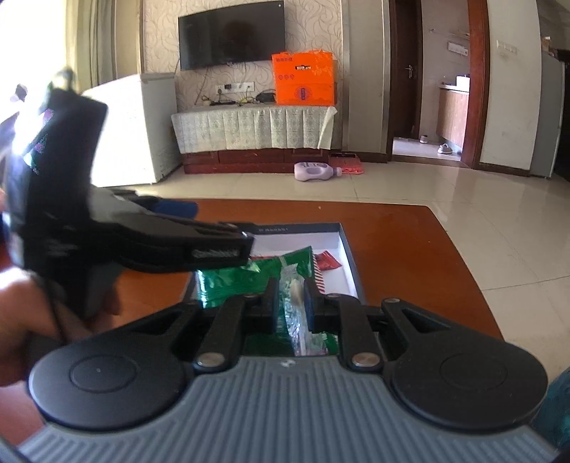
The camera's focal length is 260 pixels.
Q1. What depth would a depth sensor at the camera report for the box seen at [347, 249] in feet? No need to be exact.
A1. about 1ft

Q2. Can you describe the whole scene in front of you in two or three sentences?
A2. A black gripper is positioned over a brown tabletop, where a pale container holds shiny green packaging. Behind it is a room with a light tiled floor, a dark screen on the wall and a cloth-covered table with a bright orange item on top. A hand is visible at the left edge, and there is an open doorway at the back right.

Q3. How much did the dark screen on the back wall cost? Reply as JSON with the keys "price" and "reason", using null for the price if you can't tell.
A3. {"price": null, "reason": "I can't tell what the screen cost from a photo."}

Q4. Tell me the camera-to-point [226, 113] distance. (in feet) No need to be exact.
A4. about 6ft

